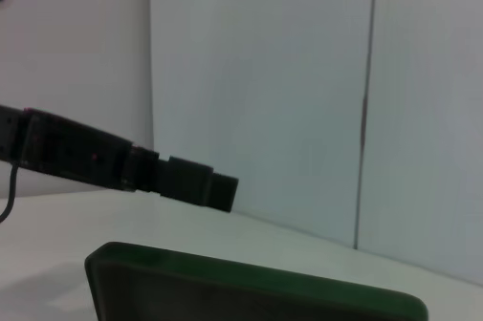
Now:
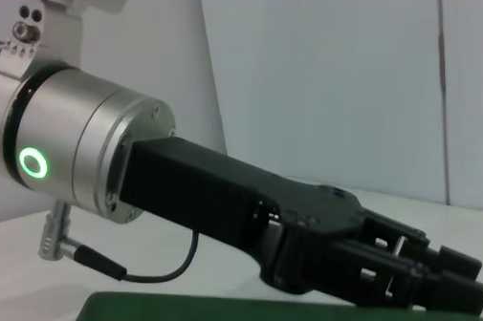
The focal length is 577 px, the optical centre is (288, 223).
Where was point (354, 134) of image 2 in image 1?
[278, 173]
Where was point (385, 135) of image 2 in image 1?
[307, 178]
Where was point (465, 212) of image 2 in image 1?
[369, 257]
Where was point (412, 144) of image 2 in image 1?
[330, 190]
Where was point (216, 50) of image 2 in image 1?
[157, 75]
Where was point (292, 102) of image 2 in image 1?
[224, 136]
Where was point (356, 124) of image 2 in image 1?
[281, 164]
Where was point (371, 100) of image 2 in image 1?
[298, 145]
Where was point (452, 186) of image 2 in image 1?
[361, 232]
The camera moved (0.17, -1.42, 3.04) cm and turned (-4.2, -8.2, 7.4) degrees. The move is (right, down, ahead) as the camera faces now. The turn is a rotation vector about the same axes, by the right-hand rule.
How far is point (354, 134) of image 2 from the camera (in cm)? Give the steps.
Match in image 1: (278, 173)
Lens distortion: small
Without the rotation = (278, 173) rotated by (4.2, 8.2, -7.4) degrees = (352, 126)
Shift in y = 126 - 134 = -8 px, too small to triangulate
Depth by eye: about 63.3 cm
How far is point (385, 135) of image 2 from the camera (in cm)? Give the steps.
Match in image 1: (307, 178)
Lens distortion: small
Without the rotation = (307, 178) rotated by (4.2, 8.2, -7.4) degrees = (382, 127)
Shift in y = 127 - 135 = -8 px, too small to triangulate
Depth by eye: about 59.9 cm
